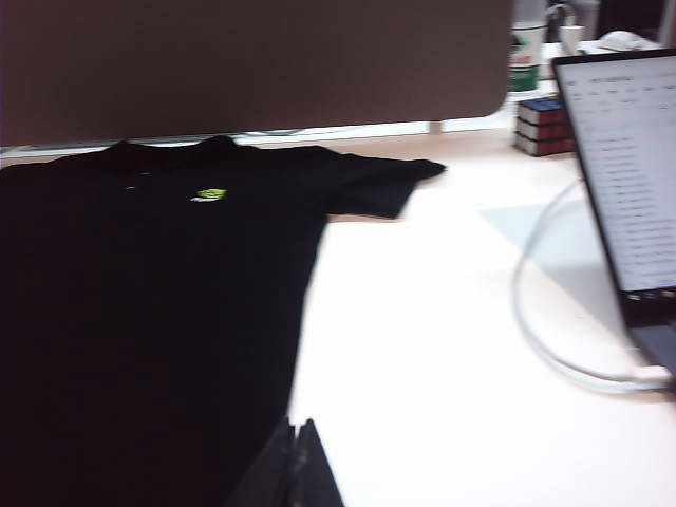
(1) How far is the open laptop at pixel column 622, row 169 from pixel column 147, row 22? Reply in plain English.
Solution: Around 59.4 cm.
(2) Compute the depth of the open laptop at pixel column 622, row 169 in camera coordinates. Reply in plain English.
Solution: It's 32.2 cm away.
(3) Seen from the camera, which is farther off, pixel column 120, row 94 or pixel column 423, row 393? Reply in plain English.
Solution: Looks like pixel column 120, row 94.
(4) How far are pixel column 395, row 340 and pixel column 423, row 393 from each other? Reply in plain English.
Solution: They're about 5.1 cm apart.
